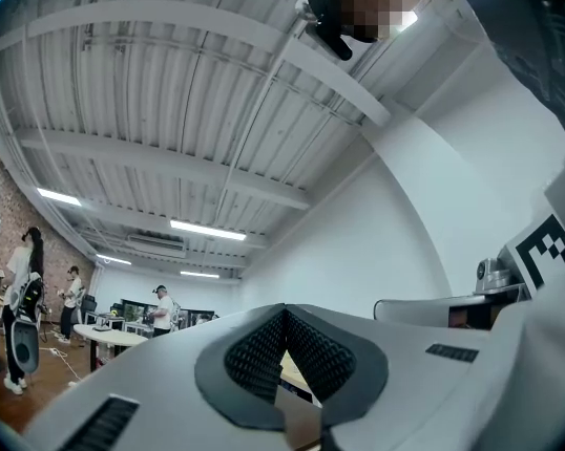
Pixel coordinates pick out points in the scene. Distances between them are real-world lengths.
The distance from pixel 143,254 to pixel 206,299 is 265 centimetres.
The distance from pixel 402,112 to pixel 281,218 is 283 centimetres.
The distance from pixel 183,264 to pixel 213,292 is 146 centimetres.
